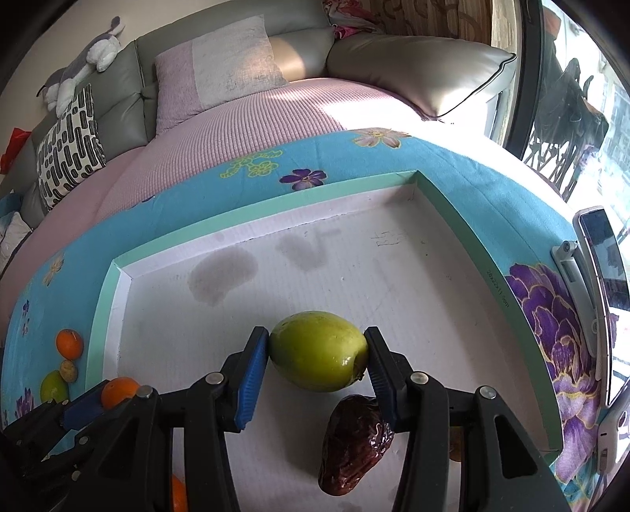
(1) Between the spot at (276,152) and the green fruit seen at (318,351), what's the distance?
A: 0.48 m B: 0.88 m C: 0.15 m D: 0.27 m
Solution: D: 0.27 m
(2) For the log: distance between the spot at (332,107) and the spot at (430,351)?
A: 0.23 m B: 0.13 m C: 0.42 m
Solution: C: 0.42 m
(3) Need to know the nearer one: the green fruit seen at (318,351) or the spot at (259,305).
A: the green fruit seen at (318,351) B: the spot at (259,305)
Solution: A: the green fruit seen at (318,351)
